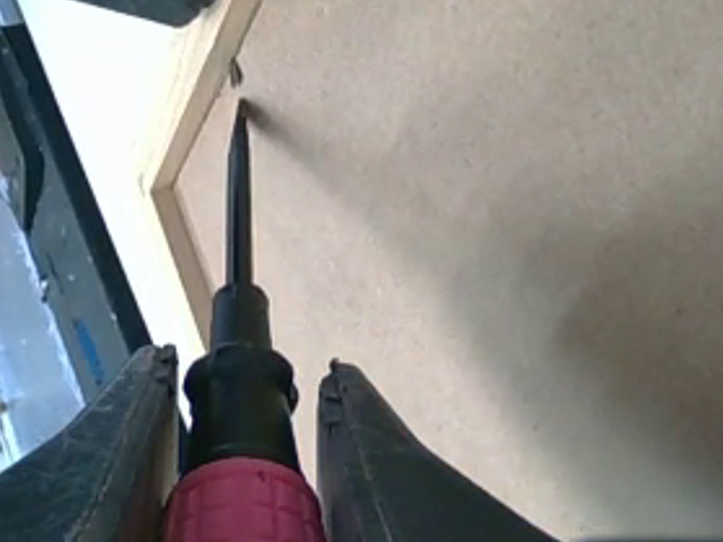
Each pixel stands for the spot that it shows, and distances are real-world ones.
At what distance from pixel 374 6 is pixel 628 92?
54 mm

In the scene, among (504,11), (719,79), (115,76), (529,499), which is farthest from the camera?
(115,76)

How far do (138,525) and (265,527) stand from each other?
0.052 ft

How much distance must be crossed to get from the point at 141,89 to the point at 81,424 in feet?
0.650

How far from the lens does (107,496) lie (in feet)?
0.294

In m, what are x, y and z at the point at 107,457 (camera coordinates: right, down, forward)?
(-0.025, 0.019, 0.100)

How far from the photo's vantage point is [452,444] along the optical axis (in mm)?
169

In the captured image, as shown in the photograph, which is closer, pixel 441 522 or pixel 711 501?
pixel 441 522

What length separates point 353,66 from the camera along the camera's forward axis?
166 millimetres

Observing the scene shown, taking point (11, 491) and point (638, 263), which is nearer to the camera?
point (11, 491)

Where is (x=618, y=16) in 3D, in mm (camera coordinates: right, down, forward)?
(28, -28, 113)

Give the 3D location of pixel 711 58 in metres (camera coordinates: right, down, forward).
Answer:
(0.034, -0.021, 0.104)

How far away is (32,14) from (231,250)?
279 mm

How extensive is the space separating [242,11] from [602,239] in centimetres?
9.8

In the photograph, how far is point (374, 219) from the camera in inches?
6.80

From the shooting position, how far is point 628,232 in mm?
120

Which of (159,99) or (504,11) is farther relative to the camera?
(159,99)

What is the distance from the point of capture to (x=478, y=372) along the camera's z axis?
0.513 feet

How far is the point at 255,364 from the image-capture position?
13.5 centimetres

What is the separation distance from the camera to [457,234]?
0.152 m

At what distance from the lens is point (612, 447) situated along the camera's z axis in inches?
5.23

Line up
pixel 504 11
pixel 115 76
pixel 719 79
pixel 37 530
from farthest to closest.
pixel 115 76, pixel 504 11, pixel 719 79, pixel 37 530

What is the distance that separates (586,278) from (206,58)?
0.109 m
